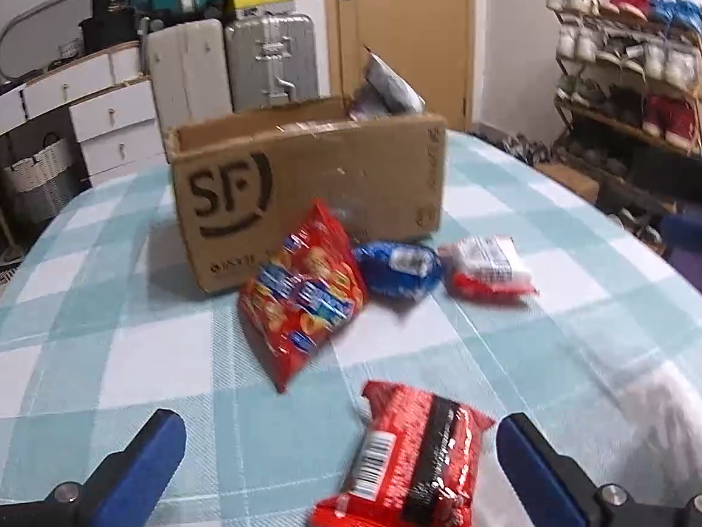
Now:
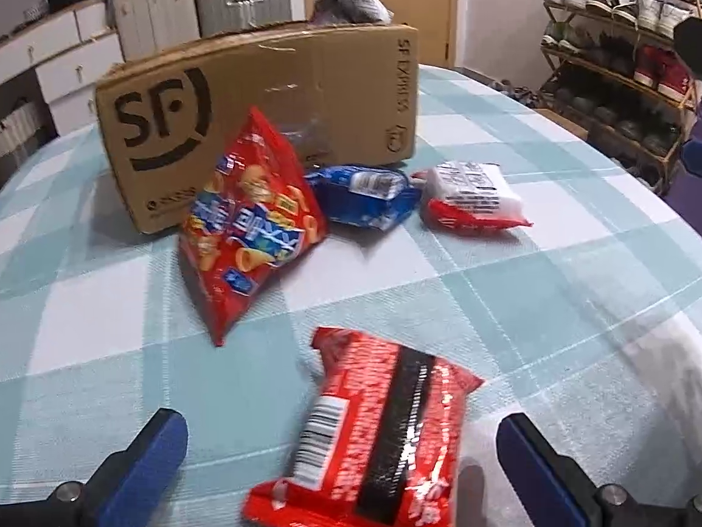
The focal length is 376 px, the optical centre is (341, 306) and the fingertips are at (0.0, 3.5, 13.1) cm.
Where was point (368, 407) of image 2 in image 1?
[410, 439]
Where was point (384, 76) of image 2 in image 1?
[417, 162]
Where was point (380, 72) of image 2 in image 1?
[413, 158]
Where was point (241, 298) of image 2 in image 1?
[303, 355]
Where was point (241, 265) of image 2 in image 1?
[305, 329]
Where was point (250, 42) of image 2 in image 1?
[307, 133]
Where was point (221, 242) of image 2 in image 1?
[287, 308]
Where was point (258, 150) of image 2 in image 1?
[321, 234]
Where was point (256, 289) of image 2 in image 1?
[315, 348]
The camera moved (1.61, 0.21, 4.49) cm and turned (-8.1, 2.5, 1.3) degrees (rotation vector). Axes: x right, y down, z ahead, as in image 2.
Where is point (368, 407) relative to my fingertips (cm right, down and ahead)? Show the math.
Match in image 1: (410, 439)
Lens distortion: too large to triangulate
Depth by eye: about 11.6 cm
Right of the camera = (x - centre x) * depth / focal length = (368 - 341) * 11.6 / 376 = 0.8 cm
Down from the camera = (y - centre y) * depth / focal length = (407 - 306) * 11.6 / 376 = 3.1 cm
From the fingertips = (right, down, depth) - fingertips = (0.8, 3.1, 11.6) - (0.0, 3.5, 13.1) = (0.8, -0.4, -1.5) cm
Between the fingers? yes
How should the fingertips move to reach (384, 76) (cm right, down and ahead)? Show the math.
Match in image 1: (417, 162)
Lens distortion: too large to triangulate
Depth by eye: about 23.6 cm
Right of the camera: about 3.2 cm
Down from the camera: about -16.8 cm
From the fingertips = (right, down, depth) - fingertips = (3.2, -16.8, 23.6) - (0.0, 3.5, 13.1) = (3.2, -20.3, 10.5) cm
Between the fingers? no
